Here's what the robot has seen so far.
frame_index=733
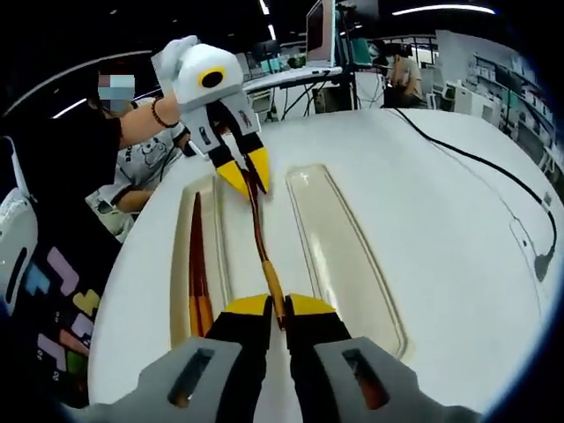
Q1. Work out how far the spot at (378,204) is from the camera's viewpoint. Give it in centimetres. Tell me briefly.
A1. The spot at (378,204) sits about 17.9 centimeters away.

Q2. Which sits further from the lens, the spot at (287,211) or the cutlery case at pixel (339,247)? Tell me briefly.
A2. The spot at (287,211).

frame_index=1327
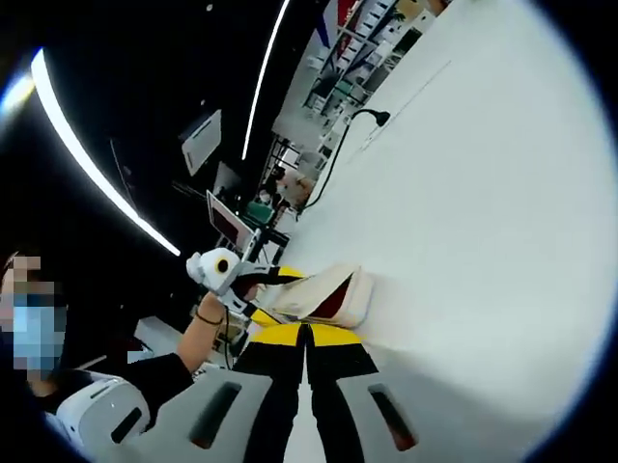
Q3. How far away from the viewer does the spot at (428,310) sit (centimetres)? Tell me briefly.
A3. 9.0 centimeters, roughly.

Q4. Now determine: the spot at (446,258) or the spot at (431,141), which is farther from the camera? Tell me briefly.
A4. The spot at (431,141) is further.

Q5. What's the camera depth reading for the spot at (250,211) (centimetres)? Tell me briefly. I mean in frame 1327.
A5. Somewhere near 197.2 centimeters.

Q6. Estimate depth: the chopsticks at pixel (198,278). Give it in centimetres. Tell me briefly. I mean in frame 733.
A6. It's 15.2 centimeters away.

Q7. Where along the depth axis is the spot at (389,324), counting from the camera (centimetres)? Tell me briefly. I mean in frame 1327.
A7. Close to 11.2 centimeters.

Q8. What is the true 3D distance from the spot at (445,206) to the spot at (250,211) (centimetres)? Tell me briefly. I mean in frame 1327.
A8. The distance is about 197.7 centimeters.

